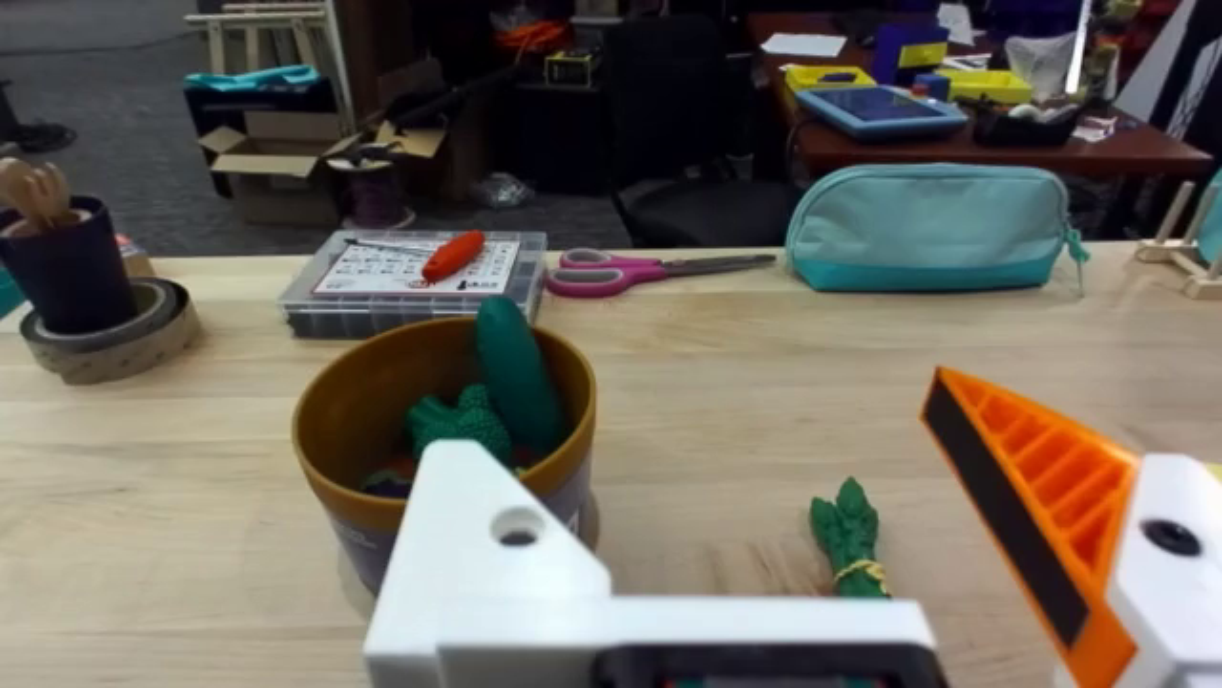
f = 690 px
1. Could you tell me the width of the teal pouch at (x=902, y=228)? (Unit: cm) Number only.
10.4
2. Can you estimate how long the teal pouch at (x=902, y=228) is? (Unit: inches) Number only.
9.5
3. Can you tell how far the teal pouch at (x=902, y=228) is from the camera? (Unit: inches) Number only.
22.7
